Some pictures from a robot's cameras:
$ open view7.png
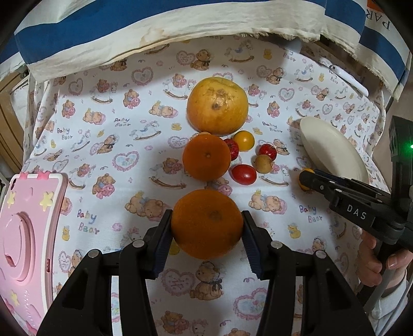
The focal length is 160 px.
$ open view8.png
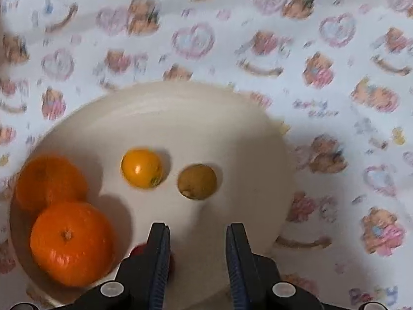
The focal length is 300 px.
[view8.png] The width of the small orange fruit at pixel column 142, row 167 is 2.8 cm.
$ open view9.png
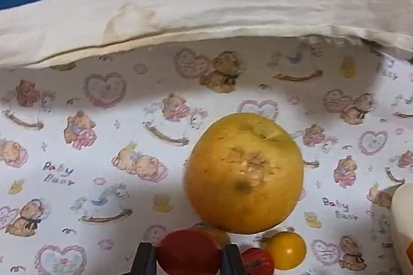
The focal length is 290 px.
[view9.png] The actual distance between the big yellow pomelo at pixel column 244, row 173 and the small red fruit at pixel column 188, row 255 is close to 7.5 cm.
